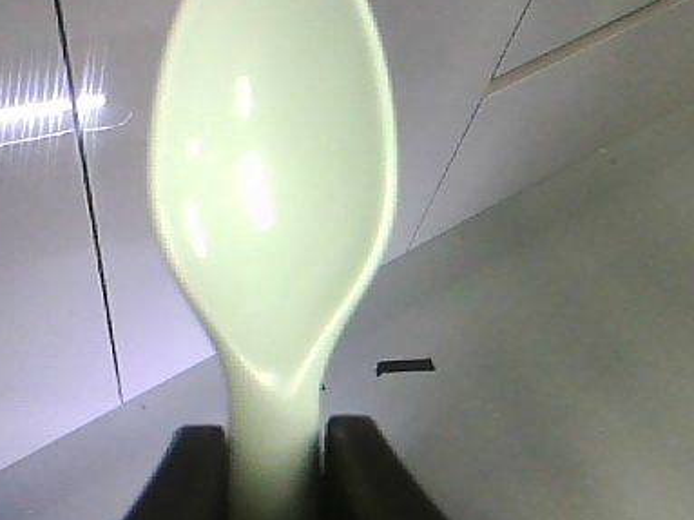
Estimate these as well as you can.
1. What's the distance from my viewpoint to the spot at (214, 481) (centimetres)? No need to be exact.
The camera is 10 cm from the spot at (214, 481).
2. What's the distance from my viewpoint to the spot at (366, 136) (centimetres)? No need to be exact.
The camera is 12 cm from the spot at (366, 136).
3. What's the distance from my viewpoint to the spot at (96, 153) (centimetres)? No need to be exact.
The camera is 58 cm from the spot at (96, 153).
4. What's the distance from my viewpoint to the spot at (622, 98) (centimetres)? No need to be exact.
The camera is 123 cm from the spot at (622, 98).
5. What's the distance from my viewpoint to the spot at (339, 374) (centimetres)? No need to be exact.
The camera is 121 cm from the spot at (339, 374).
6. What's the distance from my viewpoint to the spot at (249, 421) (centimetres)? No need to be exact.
The camera is 12 cm from the spot at (249, 421).
